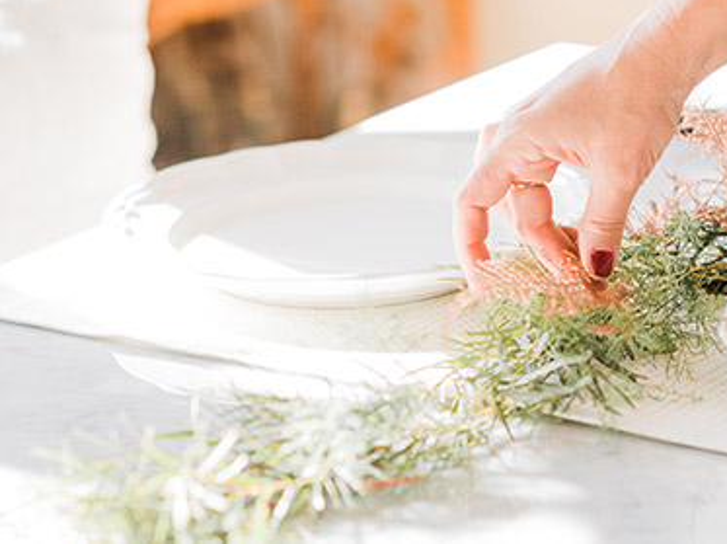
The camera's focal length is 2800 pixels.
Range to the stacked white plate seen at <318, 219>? 162.2 centimeters
